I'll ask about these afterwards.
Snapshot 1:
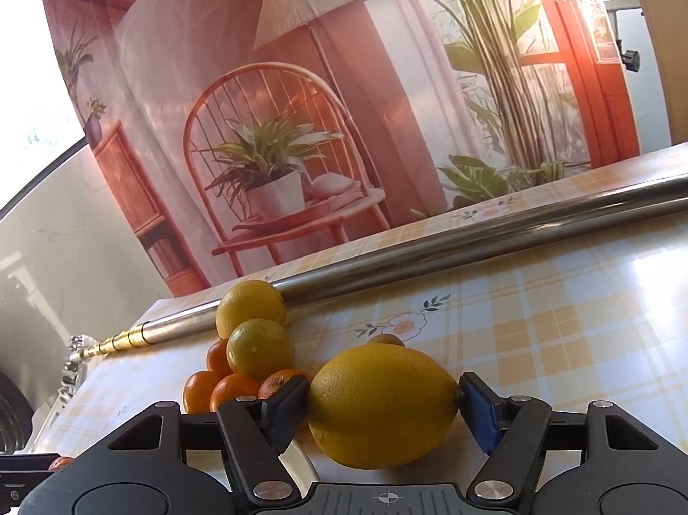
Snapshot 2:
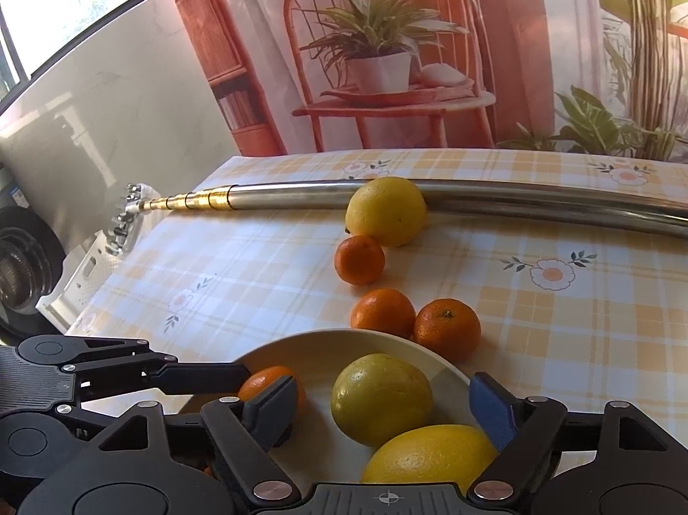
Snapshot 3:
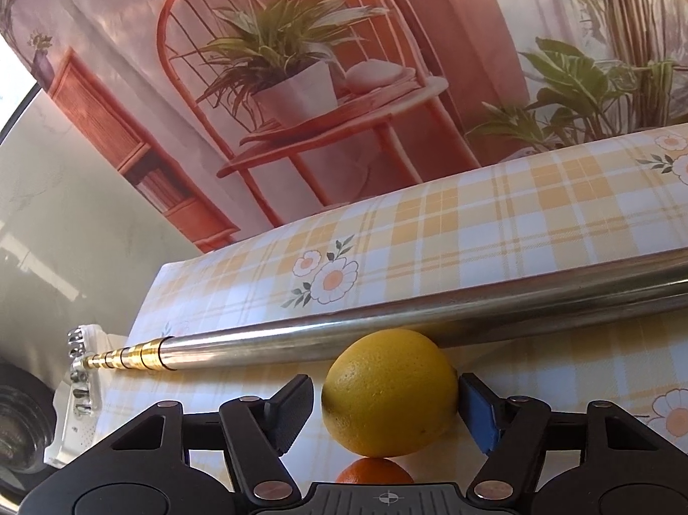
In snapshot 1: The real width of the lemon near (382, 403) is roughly 0.05 metres.
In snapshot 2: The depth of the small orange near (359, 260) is 0.26 metres.
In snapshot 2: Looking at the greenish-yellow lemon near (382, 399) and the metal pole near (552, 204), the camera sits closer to the greenish-yellow lemon.
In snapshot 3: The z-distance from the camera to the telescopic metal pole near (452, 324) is 0.17 metres.
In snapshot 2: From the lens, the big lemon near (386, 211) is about 0.26 metres away.
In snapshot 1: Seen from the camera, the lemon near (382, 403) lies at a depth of 0.11 metres.
